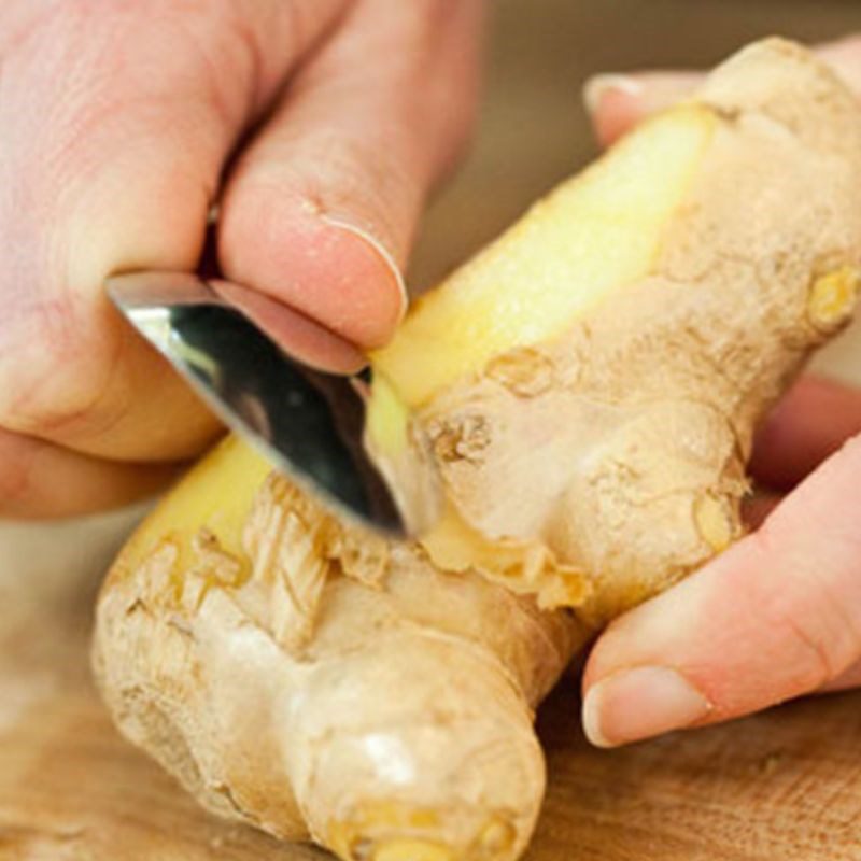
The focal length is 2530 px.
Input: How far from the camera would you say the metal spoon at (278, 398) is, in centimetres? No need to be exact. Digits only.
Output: 28
